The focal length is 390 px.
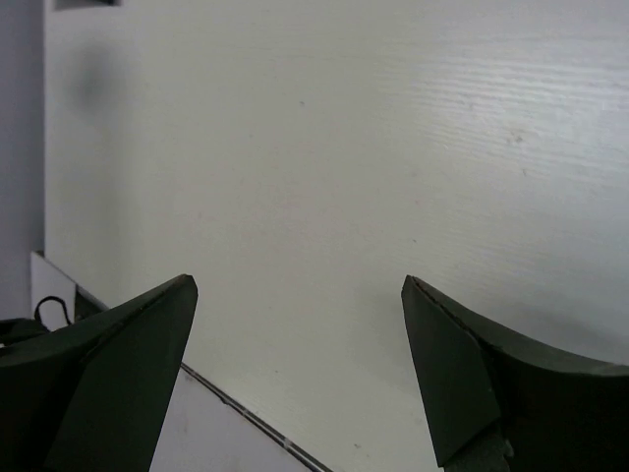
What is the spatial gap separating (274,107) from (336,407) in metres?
0.297

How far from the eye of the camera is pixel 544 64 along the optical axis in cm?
24.4

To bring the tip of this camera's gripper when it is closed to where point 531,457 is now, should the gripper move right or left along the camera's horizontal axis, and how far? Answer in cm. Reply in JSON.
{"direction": "right", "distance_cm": 4.5}

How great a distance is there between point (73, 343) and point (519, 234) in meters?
0.266

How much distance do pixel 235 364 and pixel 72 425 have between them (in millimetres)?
393

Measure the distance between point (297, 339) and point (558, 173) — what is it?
0.878ft

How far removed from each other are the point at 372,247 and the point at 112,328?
258 millimetres

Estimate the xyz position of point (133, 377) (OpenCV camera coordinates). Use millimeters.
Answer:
(-47, 35, 99)

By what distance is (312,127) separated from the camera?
1.158ft

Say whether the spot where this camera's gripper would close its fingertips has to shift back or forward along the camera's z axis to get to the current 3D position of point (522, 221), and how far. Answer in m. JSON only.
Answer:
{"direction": "forward", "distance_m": 0.112}

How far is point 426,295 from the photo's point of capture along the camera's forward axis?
0.122 meters

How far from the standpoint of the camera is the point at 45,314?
30.02 inches

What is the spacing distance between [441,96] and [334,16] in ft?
0.406

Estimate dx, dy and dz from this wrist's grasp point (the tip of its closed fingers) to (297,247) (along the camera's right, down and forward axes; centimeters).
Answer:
(-1.1, -1.1, 22.8)

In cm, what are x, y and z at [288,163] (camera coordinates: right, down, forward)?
(-2.6, -7.6, 37.3)

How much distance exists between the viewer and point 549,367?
65 millimetres

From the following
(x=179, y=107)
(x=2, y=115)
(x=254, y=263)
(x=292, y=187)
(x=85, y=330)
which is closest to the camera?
(x=85, y=330)

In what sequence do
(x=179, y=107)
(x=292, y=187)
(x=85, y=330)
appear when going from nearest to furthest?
1. (x=85, y=330)
2. (x=292, y=187)
3. (x=179, y=107)

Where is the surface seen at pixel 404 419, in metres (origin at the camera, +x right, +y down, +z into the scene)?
(0.077, 0.152, 0.328)

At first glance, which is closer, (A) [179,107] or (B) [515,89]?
(B) [515,89]

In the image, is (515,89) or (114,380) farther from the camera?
(515,89)

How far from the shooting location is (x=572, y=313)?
0.815ft

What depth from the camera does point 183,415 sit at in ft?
1.694

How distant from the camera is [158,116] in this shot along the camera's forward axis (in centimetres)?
48.8

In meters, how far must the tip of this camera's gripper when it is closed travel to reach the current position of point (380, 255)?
0.187

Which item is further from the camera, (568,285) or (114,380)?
(568,285)

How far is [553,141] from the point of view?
0.246 metres
